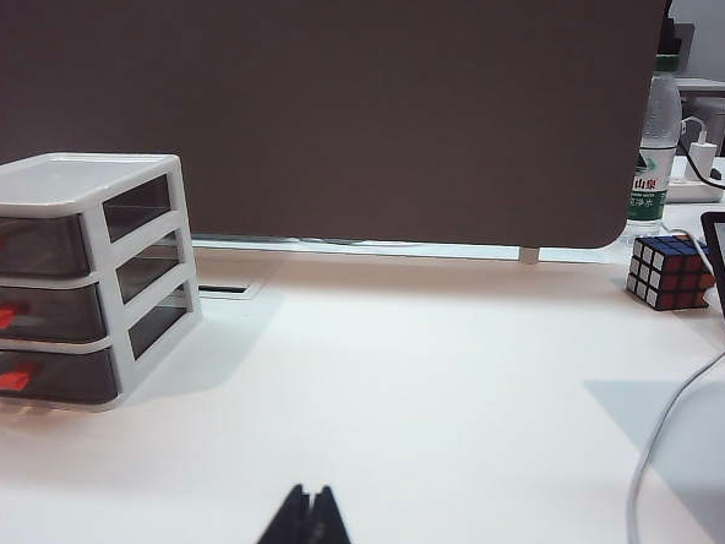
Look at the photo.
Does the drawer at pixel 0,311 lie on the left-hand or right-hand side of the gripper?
left

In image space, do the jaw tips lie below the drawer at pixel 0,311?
yes

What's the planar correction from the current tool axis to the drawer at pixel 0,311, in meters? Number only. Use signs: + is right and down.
[-0.250, 0.133]

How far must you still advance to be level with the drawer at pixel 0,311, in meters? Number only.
0.256

